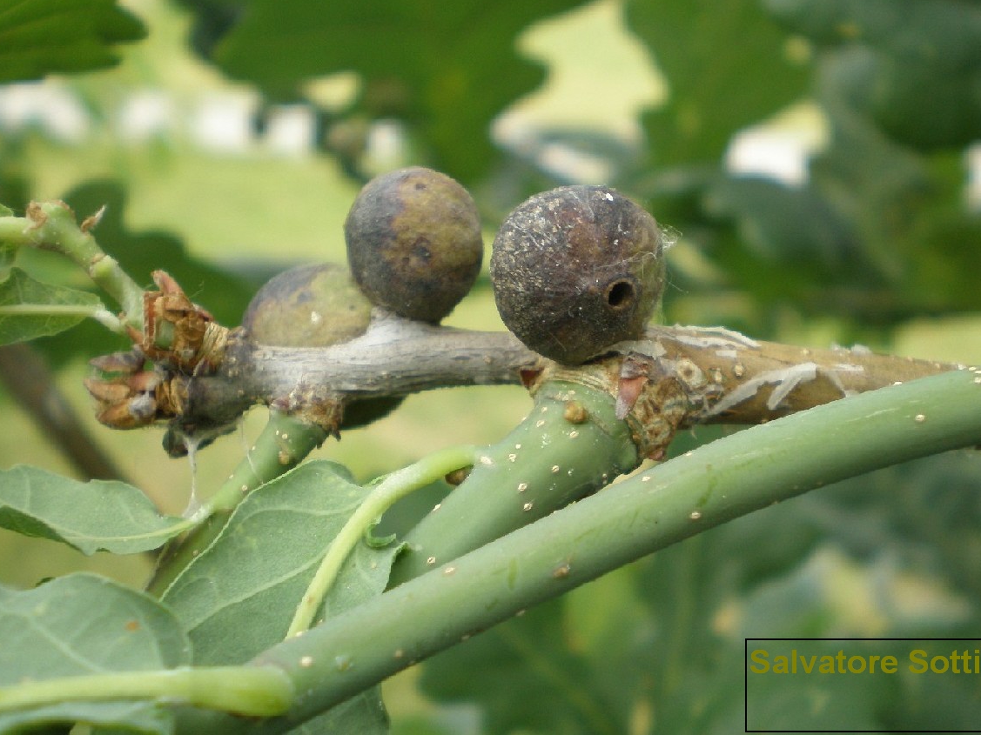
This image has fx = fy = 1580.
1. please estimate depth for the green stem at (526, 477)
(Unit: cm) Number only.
9.9
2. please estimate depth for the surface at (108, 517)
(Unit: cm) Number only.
10.2
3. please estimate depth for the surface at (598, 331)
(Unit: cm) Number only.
10.4
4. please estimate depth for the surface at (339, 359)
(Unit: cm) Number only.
10.9
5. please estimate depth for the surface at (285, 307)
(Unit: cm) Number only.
11.3
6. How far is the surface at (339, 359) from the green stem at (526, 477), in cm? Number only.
1.8
